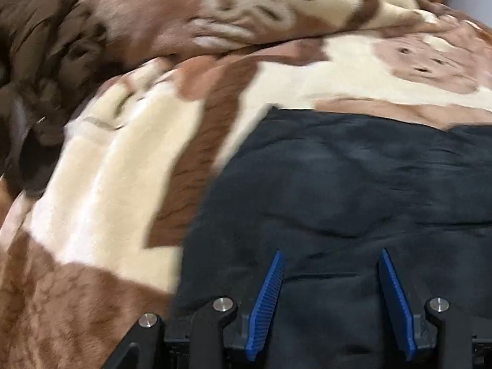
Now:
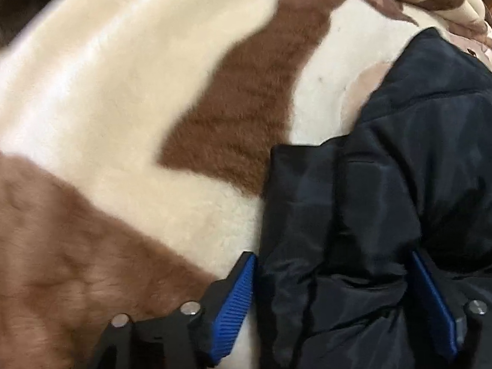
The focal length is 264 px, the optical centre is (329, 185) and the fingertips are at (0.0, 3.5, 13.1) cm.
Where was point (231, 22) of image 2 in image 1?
[172, 139]
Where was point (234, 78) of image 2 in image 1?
[179, 183]
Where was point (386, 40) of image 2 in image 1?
[291, 95]
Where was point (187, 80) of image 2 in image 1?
[153, 194]
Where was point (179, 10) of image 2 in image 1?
[136, 147]
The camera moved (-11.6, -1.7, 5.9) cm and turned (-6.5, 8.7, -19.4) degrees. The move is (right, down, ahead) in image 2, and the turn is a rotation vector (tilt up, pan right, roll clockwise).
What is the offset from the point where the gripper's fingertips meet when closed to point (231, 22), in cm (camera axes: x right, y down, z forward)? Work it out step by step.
In image 1: (172, 139)
Lens distortion: too large to triangulate
Depth ≈ 17.8 cm
Right of the camera ≈ -8.2 cm
Down from the camera ≈ -13.6 cm
From the fingertips = (right, down, depth) − fingertips = (-8.2, -13.6, 17.8) − (0.0, 3.5, 13.1) = (-8.2, -17.1, 4.7) cm
Is that point where the fingertips would close? no
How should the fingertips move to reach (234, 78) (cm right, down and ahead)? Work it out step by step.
In image 1: (179, 183)
Lens distortion: too large to triangulate
Depth ≈ 15.3 cm
Right of the camera ≈ -6.2 cm
Down from the camera ≈ -6.9 cm
From the fingertips = (right, down, depth) − fingertips = (-6.2, -6.9, 15.3) − (0.0, 3.5, 13.1) = (-6.2, -10.4, 2.2) cm
Is that point where the fingertips would close? no
